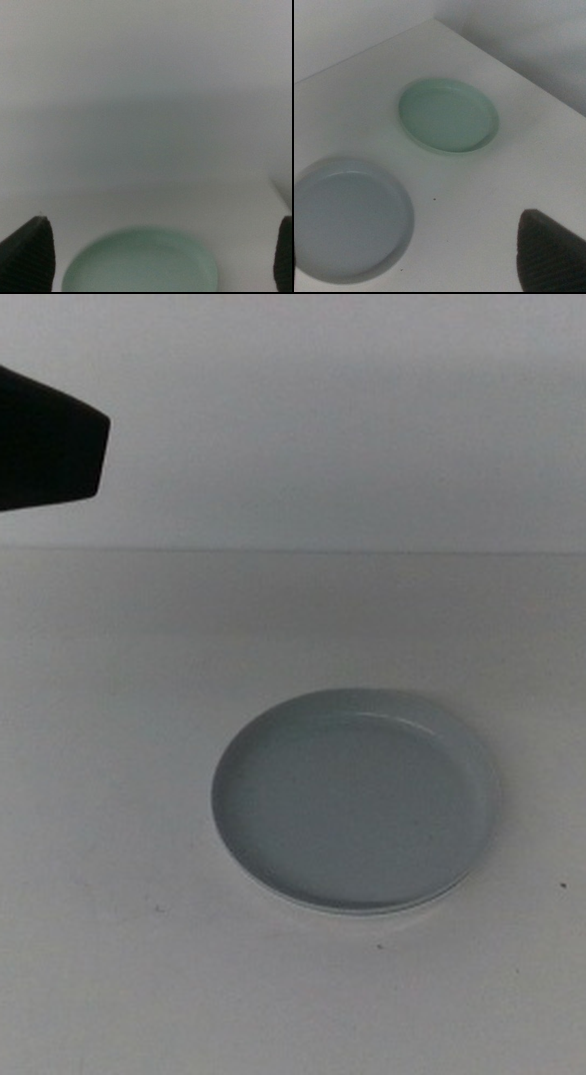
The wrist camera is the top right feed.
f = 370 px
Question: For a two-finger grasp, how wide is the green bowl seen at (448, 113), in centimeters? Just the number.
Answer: 18.5

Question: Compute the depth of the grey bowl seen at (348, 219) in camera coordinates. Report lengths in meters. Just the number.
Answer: 0.527

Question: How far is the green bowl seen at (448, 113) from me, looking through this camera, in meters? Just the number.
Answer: 0.688

